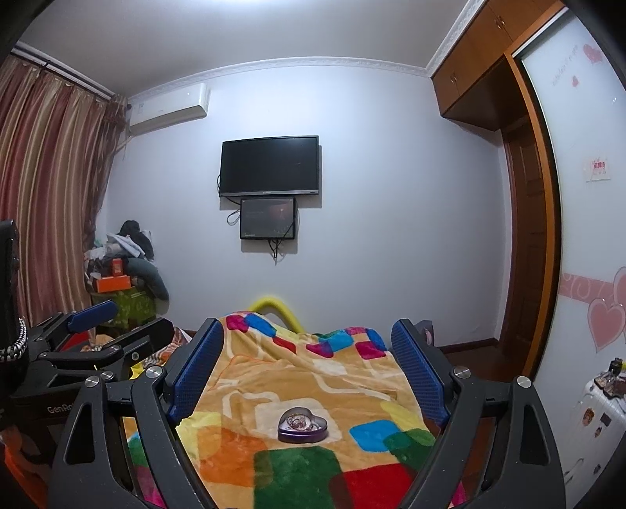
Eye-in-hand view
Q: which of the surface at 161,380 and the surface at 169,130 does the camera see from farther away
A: The surface at 169,130.
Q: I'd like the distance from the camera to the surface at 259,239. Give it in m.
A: 1.67 m.
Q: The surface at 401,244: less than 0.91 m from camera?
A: Nope.
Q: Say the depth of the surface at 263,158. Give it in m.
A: 1.60 m.
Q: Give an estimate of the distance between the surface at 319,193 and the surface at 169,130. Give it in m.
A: 1.47 m.
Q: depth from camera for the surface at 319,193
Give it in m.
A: 1.67 m.
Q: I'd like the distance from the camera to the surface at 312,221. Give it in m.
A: 1.69 m.
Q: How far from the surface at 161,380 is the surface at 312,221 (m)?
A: 1.65 m.
